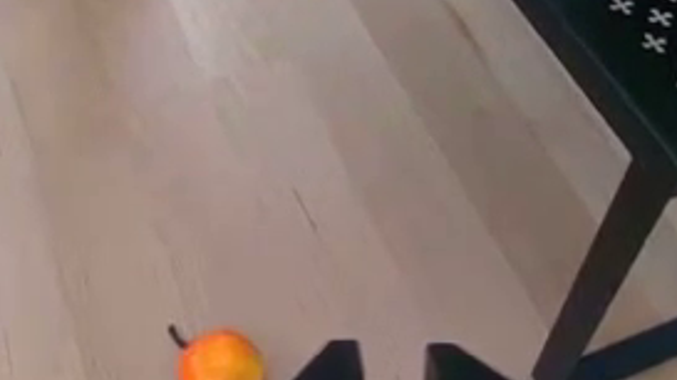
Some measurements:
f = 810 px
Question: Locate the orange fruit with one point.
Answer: (221, 371)

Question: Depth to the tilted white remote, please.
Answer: Tilted white remote not found

